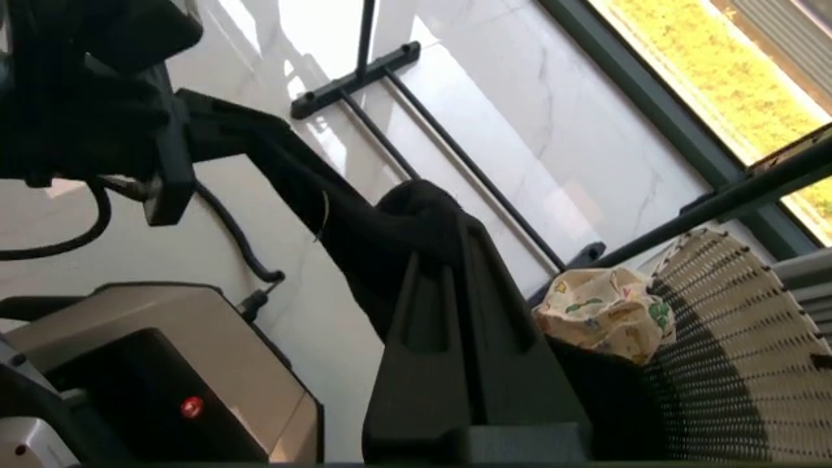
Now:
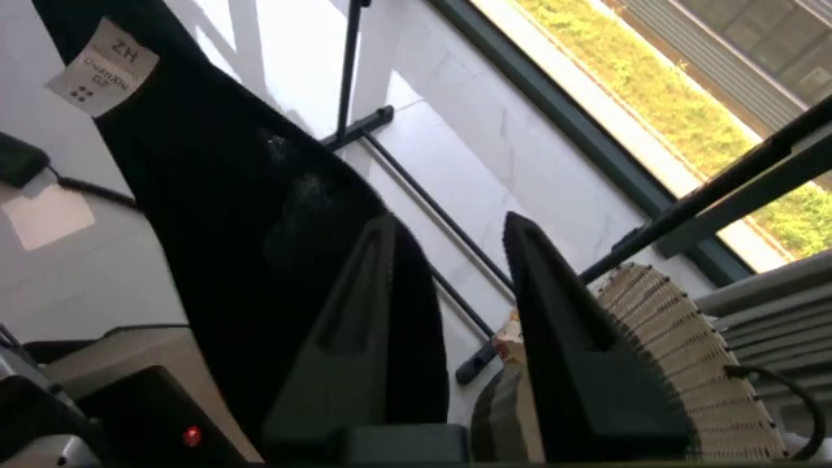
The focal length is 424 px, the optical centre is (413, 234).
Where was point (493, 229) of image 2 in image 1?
[528, 184]
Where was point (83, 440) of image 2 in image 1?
[50, 424]
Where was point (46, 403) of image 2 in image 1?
[5, 379]
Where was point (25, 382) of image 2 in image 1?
out of view
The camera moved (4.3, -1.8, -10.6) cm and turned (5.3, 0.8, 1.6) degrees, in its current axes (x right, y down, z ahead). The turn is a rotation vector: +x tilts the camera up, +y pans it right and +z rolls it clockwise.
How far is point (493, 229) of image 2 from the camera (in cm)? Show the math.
Same point in image 1: (528, 184)
Lens distortion: small
Without the rotation = (528, 184) rotated by (-5.3, -0.8, -1.6) degrees = (520, 220)
Shift in x = 520 - 493 = 27 px
Pixels from centre = 520 - 413 = 107 px
Depth = (focal length · move right - pixels from centre · move ahead) / shift = (424 · 4.3 - 107 · (-10.6)) / 27 = (1823.2 - (-1134.2)) / 27 = 2957.4 / 27 = 109.5 cm
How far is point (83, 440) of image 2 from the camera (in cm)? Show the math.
Same point in image 1: (50, 424)
Lens distortion: too large to triangulate
Depth ≈ 44.1 cm
